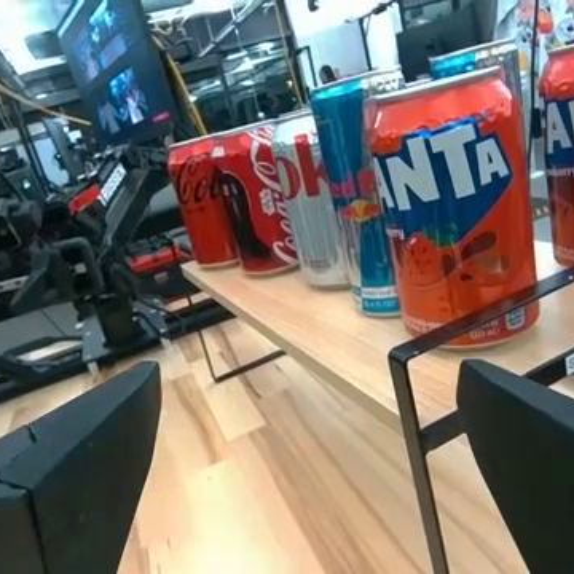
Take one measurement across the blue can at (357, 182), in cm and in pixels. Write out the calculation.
True span ≈ 13.4 cm
Edge pixels: (357, 75), (357, 306)
Span in pixels = 306 - 75 = 231 px
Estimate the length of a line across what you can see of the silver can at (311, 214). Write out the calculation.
True span ≈ 12.0 cm
Edge pixels: (288, 116), (329, 287)
Span in pixels = √((329 - 288)² + (287 - 116)²) = 176 px
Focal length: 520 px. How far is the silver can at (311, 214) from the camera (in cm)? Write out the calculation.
Depth = focal length · true span / span in pixels = 520 · 12.0 / 176 = 35.5 cm
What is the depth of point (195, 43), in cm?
492.0
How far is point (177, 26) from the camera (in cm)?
481.4
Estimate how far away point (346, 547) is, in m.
0.34
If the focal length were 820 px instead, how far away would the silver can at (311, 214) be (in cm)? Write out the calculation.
Depth = focal length · true span / span in pixels = 820 · 12.0 / 176 = 55.9 cm
